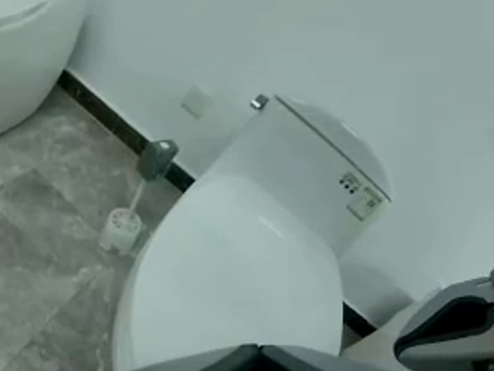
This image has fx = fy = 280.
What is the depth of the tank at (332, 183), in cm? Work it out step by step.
Real size ≈ 38.6 cm
Endpoints: (238, 133), (384, 211)
Size in pixels = √((384 - 238)² + (211 - 133)²) = 166 px
Depth = focal length · real size / size in pixels = 280 · 38.6 / 166 = 65.1 cm
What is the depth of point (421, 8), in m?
0.633
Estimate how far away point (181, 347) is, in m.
0.290
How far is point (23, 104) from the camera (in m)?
0.737
